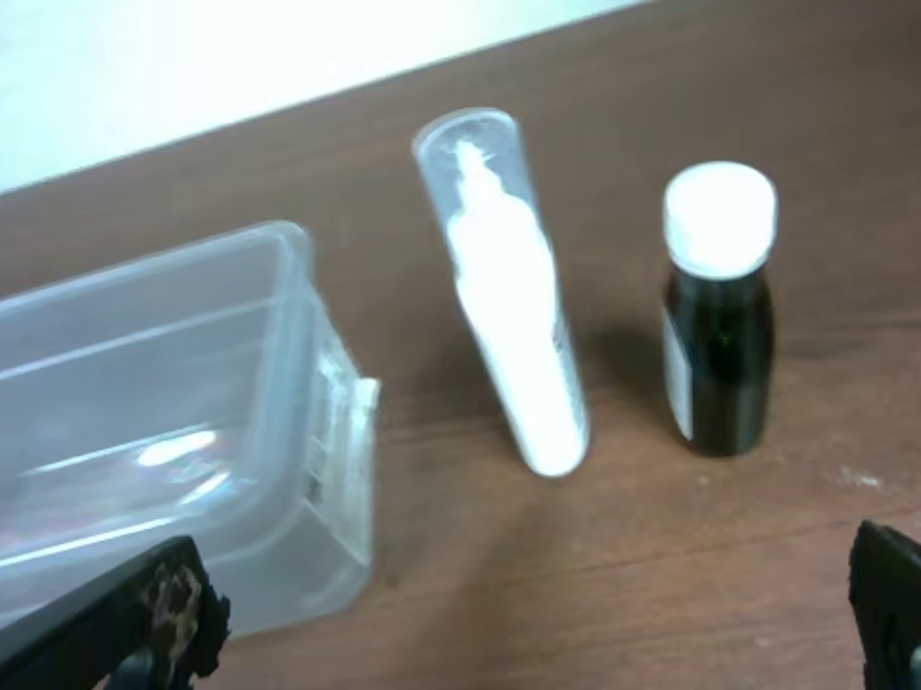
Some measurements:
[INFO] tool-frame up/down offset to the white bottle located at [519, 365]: 23 mm down
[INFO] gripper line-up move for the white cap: 63 mm right, then 35 mm up
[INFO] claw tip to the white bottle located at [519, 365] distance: 118 mm
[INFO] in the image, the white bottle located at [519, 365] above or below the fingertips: above
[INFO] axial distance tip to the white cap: 112 mm
